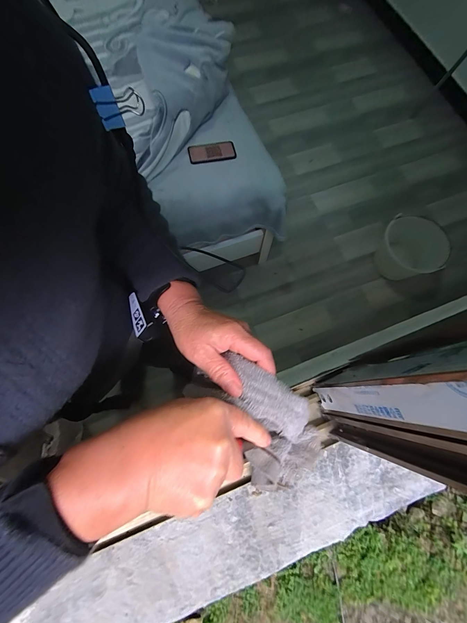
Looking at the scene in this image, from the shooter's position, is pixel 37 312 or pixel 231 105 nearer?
pixel 37 312

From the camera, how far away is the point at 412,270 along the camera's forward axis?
1.36 m

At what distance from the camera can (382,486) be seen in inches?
12.17

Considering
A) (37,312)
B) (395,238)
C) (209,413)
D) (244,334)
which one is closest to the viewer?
(37,312)

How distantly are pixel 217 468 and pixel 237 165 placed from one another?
0.98 meters

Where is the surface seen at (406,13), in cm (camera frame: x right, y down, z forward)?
(117.3, -202.3, 186.8)

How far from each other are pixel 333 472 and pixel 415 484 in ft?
0.31

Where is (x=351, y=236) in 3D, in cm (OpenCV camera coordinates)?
(64.3, -41.0, 150.4)

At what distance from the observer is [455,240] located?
1.66 meters

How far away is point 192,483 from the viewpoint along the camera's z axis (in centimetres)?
19.6

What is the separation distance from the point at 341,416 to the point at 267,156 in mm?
998

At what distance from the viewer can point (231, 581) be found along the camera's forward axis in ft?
0.93

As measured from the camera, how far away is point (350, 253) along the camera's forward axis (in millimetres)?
1482

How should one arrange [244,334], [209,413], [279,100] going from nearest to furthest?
[209,413], [244,334], [279,100]

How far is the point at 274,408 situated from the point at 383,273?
4.701 feet

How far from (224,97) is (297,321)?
3.114 feet

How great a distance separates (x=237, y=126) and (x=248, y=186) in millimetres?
254

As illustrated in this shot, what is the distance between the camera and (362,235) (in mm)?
1499

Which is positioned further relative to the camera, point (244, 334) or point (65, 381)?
point (244, 334)

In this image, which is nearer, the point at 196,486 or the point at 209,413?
the point at 196,486

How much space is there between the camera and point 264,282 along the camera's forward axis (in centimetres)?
138.3

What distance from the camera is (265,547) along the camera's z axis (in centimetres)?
29.1

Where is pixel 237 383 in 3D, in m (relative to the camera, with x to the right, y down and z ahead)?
(0.004, 0.070, 0.266)
